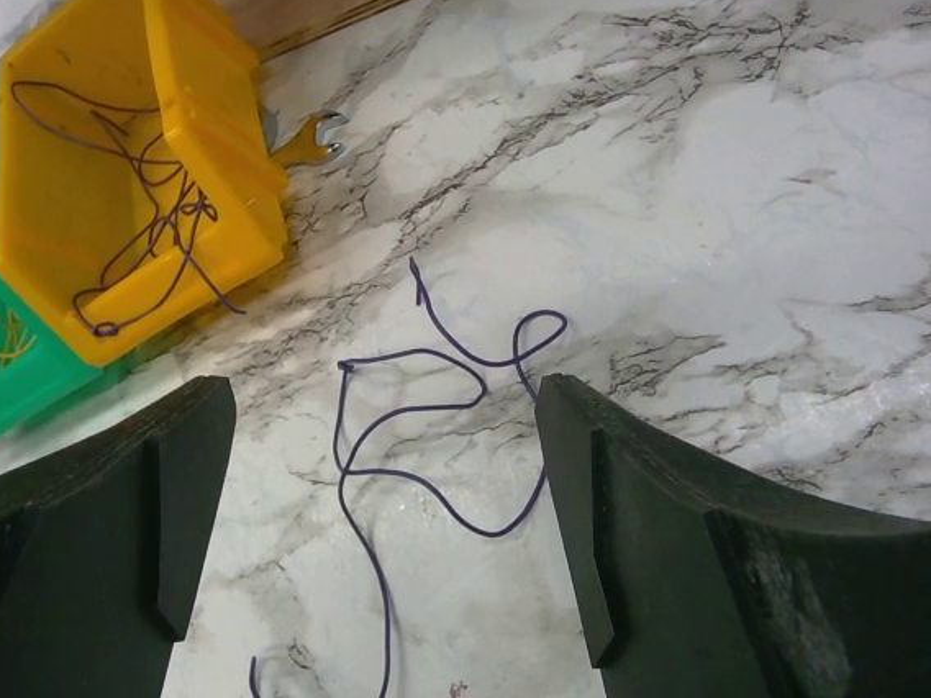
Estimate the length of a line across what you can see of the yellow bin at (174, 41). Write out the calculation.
Physical size: about 17.5 cm
Edges: (5, 281), (255, 54)
Apparent size = sqrt((255 - 5)^2 + (281 - 54)^2) = 338 px
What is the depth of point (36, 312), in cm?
29.9
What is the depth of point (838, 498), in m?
0.195
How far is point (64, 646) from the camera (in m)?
0.078
